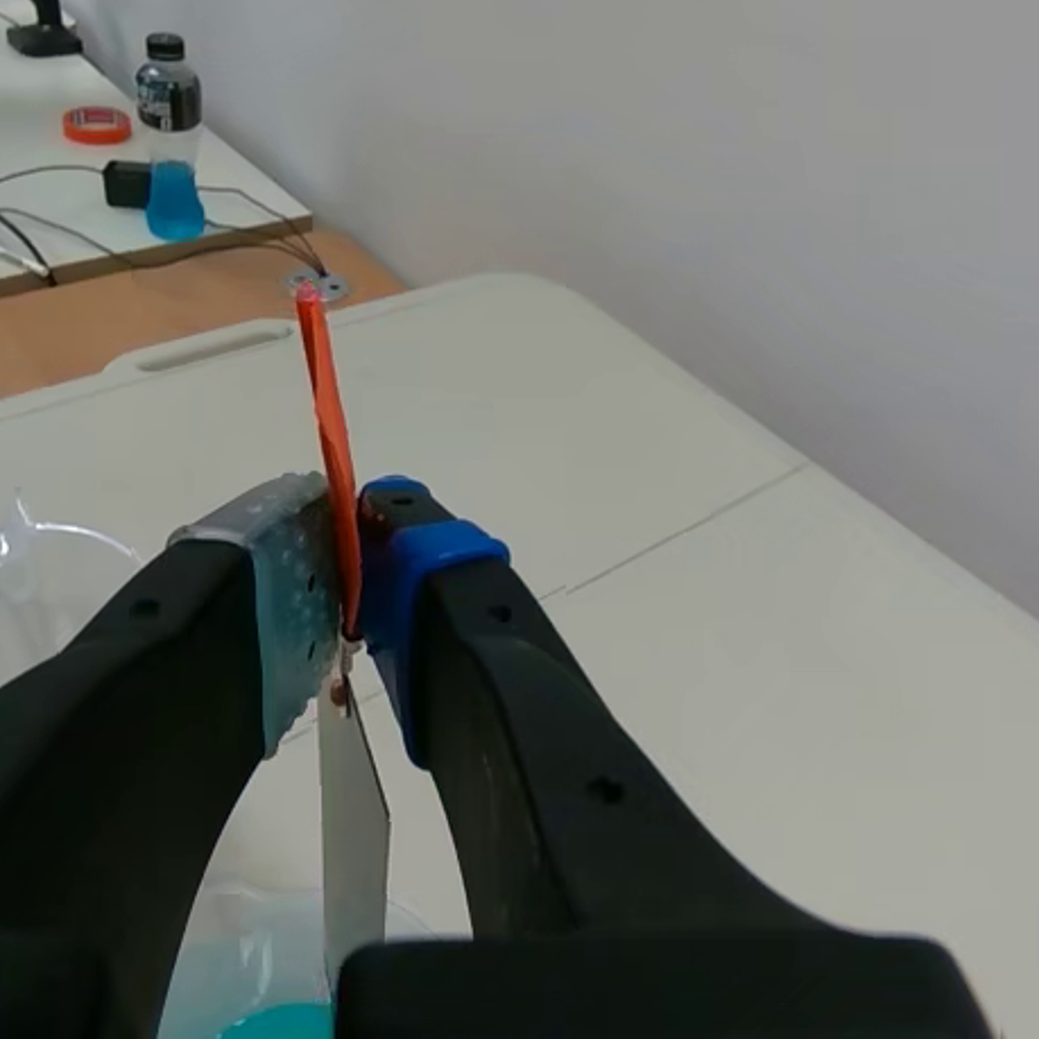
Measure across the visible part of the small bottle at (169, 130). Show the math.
Actual size ≈ 22.2 cm
Edges: (166, 34), (173, 238)
Size in the image = sqrt((173 - 166)^2 + (238 - 34)^2) = 204 px
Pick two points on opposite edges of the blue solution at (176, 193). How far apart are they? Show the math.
Actual size ≈ 8.7 cm
Edges: (176, 161), (176, 238)
Size in the image = 238 - 161 = 77 px
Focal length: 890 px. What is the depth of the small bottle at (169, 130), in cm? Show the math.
Depth = focal length * actual size / size in the image = 890 * 22.2 / 204 = 96.9 cm
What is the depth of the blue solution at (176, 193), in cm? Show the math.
Depth = focal length * actual size / size in the image = 890 * 8.7 / 77 = 100.6 cm
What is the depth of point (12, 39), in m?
1.420
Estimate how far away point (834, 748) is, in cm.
39.9
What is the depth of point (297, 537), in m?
0.112
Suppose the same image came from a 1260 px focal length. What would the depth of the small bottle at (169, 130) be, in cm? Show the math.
Depth = focal length * actual size / size in the image = 1260 * 22.2 / 204 = 137.1 cm
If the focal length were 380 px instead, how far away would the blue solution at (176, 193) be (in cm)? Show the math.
Depth = focal length * actual size / size in the image = 380 * 8.7 / 77 = 42.9 cm
